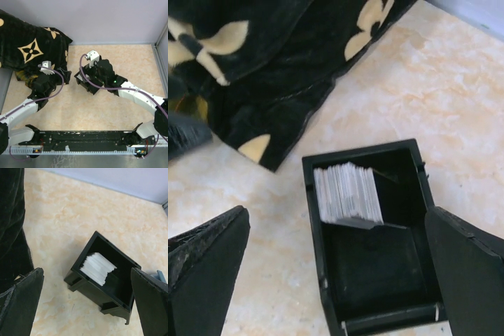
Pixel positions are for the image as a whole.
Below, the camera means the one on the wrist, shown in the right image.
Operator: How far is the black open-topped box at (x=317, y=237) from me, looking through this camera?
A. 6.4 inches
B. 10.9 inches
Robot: B
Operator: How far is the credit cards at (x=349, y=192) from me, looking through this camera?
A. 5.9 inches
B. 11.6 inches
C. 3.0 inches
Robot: B
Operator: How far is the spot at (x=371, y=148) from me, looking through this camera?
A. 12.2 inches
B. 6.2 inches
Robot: A
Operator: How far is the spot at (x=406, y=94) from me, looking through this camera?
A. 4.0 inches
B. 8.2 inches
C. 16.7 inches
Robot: C
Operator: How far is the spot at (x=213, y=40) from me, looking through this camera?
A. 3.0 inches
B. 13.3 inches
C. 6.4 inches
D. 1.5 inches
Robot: B
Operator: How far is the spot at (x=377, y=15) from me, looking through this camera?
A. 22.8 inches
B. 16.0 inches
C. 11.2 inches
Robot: B
